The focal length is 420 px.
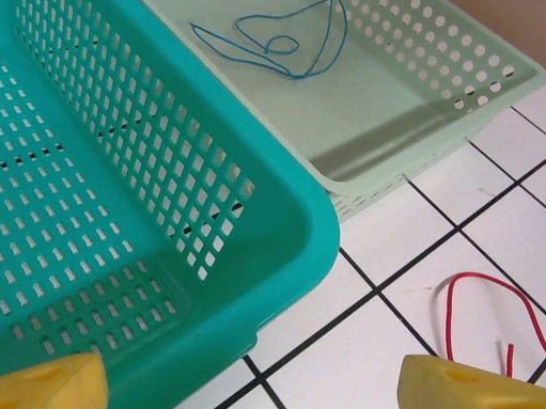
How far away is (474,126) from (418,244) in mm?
89

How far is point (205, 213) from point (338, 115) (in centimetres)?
20.2

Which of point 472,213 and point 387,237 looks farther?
point 472,213

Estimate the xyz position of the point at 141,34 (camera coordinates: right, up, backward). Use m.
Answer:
(-0.066, 0.085, -0.210)

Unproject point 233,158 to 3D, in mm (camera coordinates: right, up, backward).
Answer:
(-18, 20, -189)

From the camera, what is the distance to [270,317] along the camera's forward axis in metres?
0.136

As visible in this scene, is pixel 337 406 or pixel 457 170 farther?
pixel 457 170

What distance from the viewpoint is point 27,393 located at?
69mm

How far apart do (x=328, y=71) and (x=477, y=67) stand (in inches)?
5.07

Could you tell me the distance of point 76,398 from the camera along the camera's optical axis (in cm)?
7.7

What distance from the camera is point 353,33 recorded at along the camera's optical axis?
1.483 feet

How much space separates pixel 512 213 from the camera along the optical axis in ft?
1.186

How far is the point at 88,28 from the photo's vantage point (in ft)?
0.804

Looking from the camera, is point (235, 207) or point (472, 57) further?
point (472, 57)

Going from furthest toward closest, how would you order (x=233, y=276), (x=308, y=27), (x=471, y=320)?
(x=308, y=27), (x=471, y=320), (x=233, y=276)

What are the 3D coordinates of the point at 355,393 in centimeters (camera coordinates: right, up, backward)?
(4.6, -10.5, -23.4)

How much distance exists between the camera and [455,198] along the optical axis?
354 mm

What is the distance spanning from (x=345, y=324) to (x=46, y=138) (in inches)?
9.12

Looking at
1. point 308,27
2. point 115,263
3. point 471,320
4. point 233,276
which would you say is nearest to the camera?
point 233,276

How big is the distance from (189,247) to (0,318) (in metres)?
0.103

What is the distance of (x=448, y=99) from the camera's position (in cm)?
40.8

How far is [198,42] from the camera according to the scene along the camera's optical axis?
0.387 m

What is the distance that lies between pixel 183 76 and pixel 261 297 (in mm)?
115
